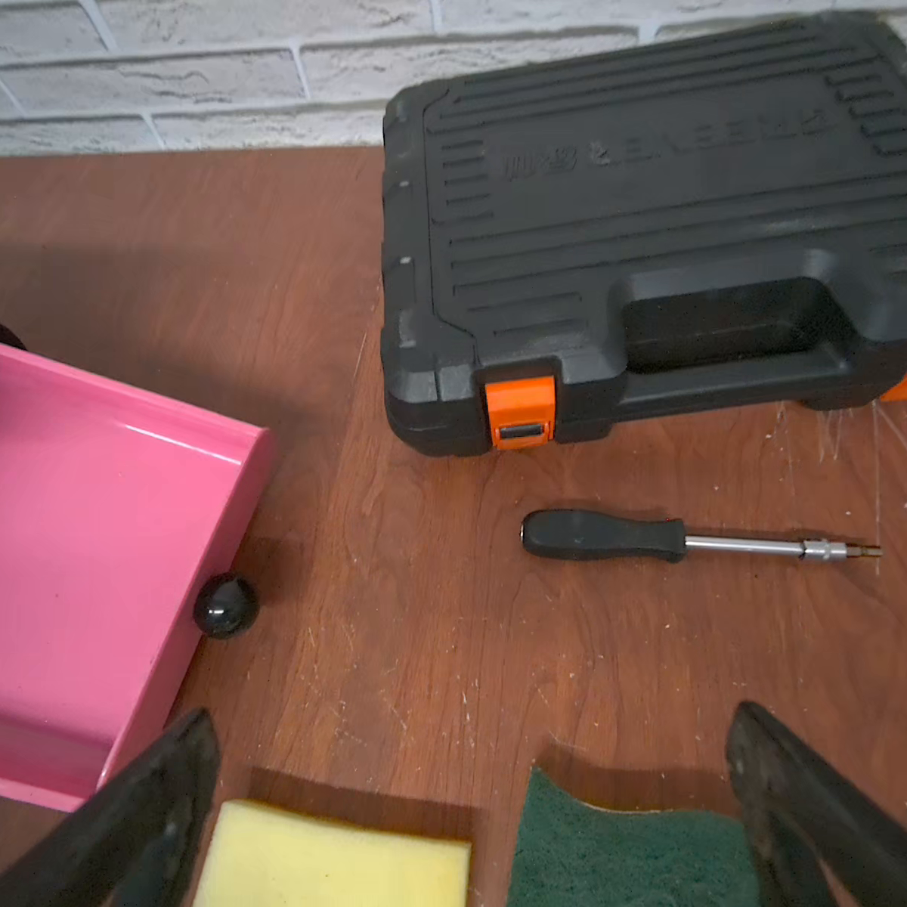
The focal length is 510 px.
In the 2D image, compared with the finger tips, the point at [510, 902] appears lower.
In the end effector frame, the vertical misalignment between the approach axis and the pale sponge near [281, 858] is 0.17 m down.
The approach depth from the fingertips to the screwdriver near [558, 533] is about 0.16 m.
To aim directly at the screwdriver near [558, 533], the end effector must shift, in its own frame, down.
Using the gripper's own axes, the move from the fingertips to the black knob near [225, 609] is 0.12 m left, 0.09 m down and 0.13 m forward.
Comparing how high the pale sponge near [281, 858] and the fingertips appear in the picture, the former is lower.
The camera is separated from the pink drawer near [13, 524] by 0.27 m.
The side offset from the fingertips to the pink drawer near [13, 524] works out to 0.24 m left.
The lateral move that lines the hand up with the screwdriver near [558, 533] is 0.04 m right.
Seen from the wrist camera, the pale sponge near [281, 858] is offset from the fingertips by 0.09 m left.
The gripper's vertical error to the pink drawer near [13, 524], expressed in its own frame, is 0.07 m down.
